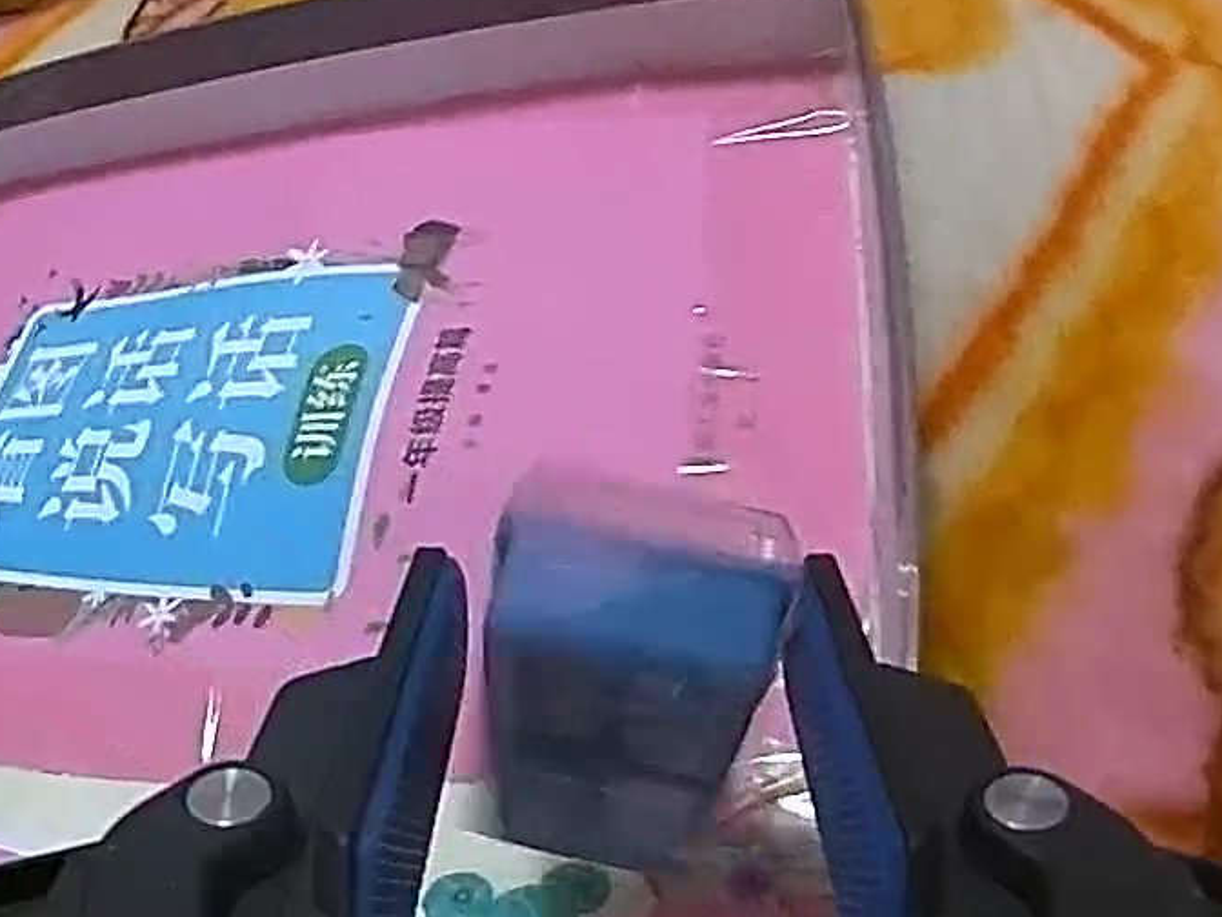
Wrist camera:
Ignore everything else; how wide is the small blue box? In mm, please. 28
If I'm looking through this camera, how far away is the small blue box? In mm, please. 108
